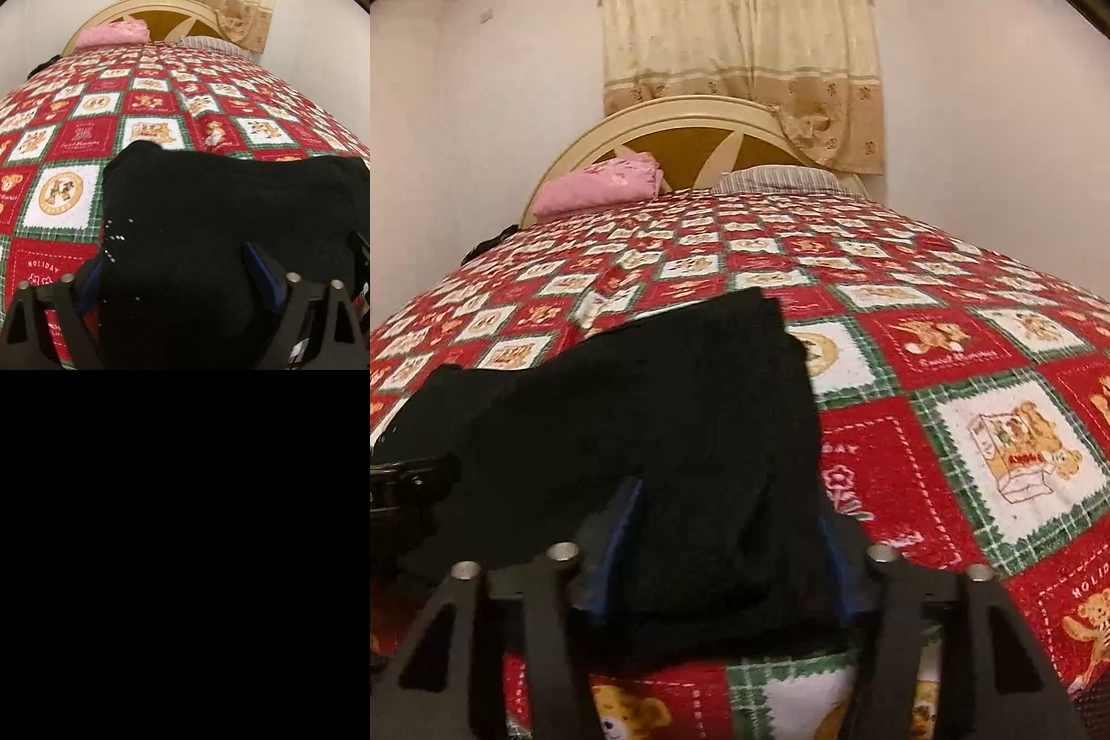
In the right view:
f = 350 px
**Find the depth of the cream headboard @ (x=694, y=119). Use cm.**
~140.8 centimetres

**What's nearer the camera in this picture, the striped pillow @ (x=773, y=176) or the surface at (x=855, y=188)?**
the striped pillow @ (x=773, y=176)

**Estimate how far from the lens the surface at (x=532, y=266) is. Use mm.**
~536 millimetres

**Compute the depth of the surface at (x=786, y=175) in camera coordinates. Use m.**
~1.349 metres

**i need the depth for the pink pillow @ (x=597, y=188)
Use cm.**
~123.0 centimetres

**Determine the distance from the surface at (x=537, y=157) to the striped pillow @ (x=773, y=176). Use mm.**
~1282 millimetres

